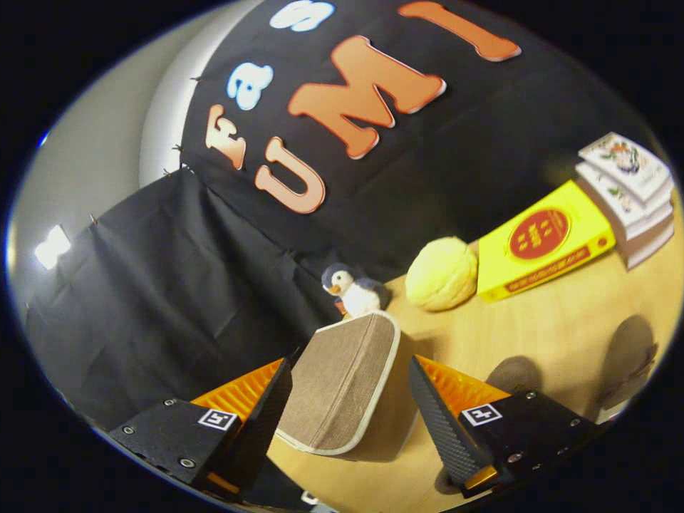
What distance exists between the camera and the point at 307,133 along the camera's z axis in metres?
0.602

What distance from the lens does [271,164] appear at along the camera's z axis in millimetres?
768

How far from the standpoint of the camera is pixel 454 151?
1.525 ft

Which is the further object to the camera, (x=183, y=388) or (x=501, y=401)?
(x=183, y=388)

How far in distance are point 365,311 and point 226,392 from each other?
55.5 centimetres

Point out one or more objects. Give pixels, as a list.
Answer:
- box (339, 385)

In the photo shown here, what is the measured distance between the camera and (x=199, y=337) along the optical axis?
0.773m

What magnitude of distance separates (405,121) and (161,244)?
112.2 cm

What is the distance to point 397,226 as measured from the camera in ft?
2.366

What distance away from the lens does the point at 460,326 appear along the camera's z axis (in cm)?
37.5

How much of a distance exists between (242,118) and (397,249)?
2.611ft

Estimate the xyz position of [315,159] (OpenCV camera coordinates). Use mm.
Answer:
(-85, -346, 665)

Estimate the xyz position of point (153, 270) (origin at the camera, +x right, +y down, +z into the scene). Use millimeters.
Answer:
(-840, 58, 788)

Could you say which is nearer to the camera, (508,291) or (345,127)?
(508,291)

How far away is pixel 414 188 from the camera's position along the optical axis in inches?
23.56

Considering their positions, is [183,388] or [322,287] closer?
[183,388]

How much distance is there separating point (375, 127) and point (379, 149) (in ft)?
0.245

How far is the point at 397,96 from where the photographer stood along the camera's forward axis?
41.5cm
